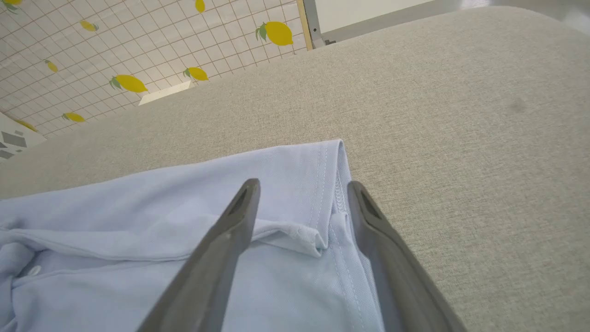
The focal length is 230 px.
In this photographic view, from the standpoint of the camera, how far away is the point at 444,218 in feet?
0.50

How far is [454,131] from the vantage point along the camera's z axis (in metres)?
0.19

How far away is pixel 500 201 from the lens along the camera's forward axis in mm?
149

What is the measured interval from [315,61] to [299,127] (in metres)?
0.14

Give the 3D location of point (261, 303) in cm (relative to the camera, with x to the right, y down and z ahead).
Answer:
(-2.3, 9.2, 15.1)

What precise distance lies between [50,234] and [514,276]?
370mm

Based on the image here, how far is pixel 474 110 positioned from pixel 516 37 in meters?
0.15

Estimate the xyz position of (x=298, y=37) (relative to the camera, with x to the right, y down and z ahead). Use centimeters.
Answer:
(1.1, -43.9, 78.0)

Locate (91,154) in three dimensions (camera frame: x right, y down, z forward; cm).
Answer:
(-29.9, -1.5, 32.3)

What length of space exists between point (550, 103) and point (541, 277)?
6.06 inches

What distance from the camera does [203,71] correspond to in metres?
0.84

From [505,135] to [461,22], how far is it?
21.3cm

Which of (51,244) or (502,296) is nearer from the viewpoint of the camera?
(502,296)

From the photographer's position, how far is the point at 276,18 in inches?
28.65

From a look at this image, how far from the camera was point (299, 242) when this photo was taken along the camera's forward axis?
0.16 metres

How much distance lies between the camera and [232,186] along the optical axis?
8.11 inches

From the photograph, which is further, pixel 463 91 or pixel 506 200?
pixel 463 91

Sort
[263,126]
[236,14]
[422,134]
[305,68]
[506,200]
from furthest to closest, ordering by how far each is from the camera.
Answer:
[236,14], [305,68], [263,126], [422,134], [506,200]

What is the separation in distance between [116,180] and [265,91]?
199mm

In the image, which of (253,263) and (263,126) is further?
(263,126)

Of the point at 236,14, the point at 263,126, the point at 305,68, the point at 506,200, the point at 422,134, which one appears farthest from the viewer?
the point at 236,14

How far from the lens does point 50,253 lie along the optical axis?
0.21 meters

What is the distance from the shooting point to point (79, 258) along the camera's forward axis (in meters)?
0.20
